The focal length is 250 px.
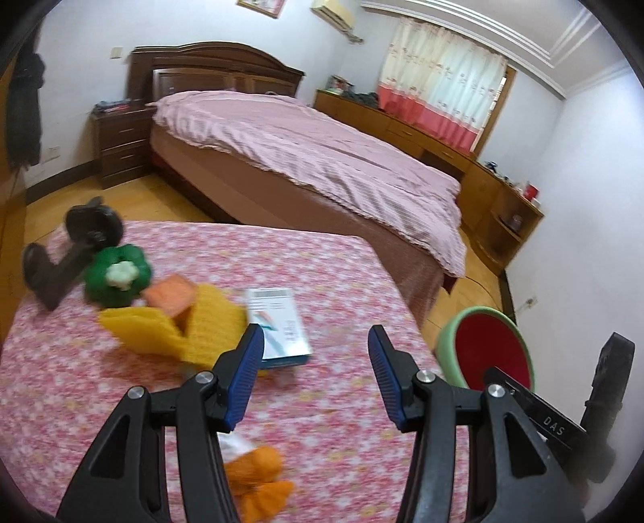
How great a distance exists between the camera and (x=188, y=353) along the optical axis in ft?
0.566

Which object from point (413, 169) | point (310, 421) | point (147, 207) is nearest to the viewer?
point (310, 421)

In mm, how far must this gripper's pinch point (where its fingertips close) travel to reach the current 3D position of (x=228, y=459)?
127

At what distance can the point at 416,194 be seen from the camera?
3.355 feet

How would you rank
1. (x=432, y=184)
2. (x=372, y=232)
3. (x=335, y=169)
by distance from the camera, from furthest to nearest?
1. (x=432, y=184)
2. (x=335, y=169)
3. (x=372, y=232)

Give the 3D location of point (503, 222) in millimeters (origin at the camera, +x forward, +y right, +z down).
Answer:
(1975, 1868, -441)

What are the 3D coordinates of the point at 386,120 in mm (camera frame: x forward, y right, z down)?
(2660, 847, -1835)

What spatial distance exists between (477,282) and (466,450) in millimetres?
1980

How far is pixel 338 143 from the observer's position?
1394 millimetres

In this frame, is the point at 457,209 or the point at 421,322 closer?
the point at 421,322

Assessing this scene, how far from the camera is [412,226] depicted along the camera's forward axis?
30.92 inches

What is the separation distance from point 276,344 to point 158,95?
1988 mm

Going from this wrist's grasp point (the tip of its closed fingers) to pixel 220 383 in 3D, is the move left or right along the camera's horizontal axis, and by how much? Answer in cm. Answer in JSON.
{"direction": "left", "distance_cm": 3.3}

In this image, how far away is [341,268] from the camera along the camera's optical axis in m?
0.380

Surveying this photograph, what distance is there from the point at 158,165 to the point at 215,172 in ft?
2.275

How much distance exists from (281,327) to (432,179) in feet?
5.250

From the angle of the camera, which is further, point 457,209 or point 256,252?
point 457,209

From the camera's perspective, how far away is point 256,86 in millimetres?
1955

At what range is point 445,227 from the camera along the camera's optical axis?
803 mm

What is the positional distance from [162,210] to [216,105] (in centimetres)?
82.3

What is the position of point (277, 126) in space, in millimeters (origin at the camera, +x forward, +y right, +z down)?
(1345, -254, -861)

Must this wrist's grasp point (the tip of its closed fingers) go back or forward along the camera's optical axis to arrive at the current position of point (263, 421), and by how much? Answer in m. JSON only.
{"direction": "forward", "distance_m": 0.053}

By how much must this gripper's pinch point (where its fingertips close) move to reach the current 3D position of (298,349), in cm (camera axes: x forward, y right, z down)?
(7.8, -1.8, 3.9)

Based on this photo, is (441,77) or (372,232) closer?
(372,232)

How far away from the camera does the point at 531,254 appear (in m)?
1.531

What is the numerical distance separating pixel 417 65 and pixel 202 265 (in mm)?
3610

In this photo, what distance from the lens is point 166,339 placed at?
16.4cm
